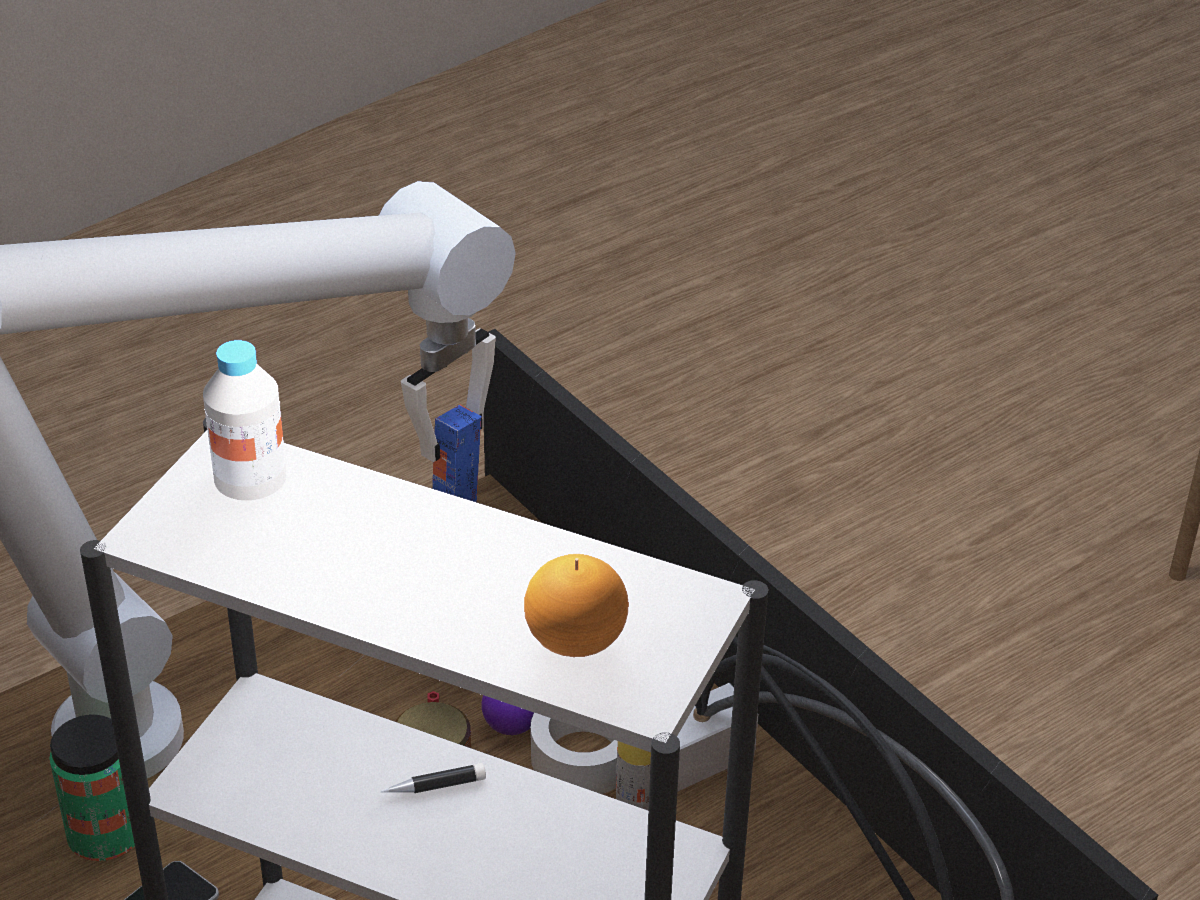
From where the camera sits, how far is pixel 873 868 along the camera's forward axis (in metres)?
2.22

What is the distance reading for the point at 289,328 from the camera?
407.1 centimetres

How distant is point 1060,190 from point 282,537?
3.12 meters

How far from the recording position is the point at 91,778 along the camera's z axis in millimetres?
2130

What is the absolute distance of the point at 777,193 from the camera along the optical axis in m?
4.47

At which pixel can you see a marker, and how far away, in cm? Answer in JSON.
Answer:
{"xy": [440, 779], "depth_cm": 187.6}

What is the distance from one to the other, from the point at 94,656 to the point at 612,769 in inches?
21.81

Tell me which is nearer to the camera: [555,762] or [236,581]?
[236,581]

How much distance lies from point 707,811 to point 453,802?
0.48m

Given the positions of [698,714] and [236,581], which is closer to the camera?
[236,581]

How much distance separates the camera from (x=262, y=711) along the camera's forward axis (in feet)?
6.41

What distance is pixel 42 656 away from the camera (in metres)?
3.38

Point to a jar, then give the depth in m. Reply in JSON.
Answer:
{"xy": [91, 788], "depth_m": 2.136}

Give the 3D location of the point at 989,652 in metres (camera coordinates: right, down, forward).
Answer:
(0.624, 0.324, 3.417)

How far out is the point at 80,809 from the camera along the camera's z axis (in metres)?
2.16

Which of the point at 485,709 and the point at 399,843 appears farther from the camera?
the point at 485,709

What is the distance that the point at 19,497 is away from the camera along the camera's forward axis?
6.626 feet

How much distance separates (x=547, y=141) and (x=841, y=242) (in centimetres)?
71.3

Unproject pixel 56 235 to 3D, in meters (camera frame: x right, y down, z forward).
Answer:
(-1.092, -0.431, 4.286)
